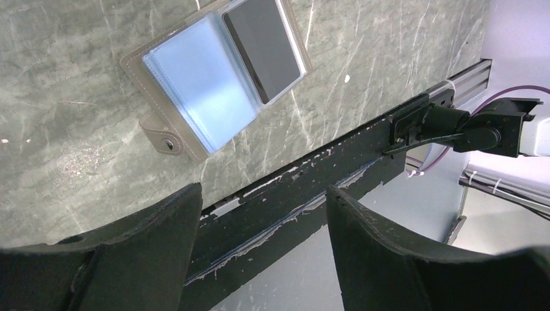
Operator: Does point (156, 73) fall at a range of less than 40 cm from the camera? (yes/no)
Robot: Yes
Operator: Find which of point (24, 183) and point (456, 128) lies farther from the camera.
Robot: point (456, 128)
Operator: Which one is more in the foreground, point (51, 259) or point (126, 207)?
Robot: point (51, 259)
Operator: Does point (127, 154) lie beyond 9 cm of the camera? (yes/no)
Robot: Yes
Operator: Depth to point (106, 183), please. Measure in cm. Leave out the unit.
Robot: 21.6
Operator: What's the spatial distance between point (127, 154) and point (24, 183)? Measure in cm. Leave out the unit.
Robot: 6.5
